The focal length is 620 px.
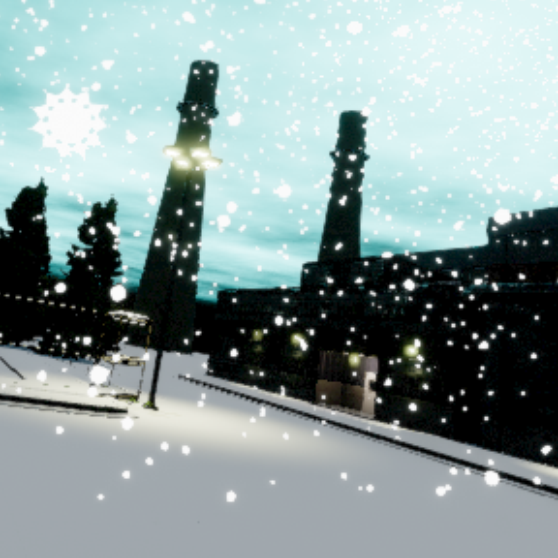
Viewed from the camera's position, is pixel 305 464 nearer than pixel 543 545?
No

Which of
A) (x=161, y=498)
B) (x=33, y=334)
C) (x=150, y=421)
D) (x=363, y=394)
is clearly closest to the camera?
(x=161, y=498)

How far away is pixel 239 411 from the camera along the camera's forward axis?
2990 cm

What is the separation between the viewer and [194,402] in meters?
30.7

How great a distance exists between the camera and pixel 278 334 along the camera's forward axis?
1931 inches

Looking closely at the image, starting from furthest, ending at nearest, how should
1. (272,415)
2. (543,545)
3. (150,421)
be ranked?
(272,415)
(150,421)
(543,545)

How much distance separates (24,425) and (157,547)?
8526 millimetres

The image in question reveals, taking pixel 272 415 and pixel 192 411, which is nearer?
pixel 192 411

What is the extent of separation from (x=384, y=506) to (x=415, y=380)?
22197 mm

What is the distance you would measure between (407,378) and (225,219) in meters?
31.0

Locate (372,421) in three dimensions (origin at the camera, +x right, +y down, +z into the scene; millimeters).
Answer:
(4841, 7592, 37385)

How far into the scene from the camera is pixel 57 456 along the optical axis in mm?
12896

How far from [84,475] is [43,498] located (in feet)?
6.58

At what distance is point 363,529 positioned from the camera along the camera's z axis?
12.0 metres

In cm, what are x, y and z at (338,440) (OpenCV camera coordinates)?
(199, 593, 2546)

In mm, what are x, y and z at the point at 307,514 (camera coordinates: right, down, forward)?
(375, 4173, 12308)

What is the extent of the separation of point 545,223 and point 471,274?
45537 mm

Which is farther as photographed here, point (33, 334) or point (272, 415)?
point (33, 334)

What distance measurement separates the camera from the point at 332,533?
11.3m

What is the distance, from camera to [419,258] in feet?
271

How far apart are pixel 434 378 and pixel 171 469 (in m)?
23.4

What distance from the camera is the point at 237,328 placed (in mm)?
55129

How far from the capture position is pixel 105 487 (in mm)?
11226
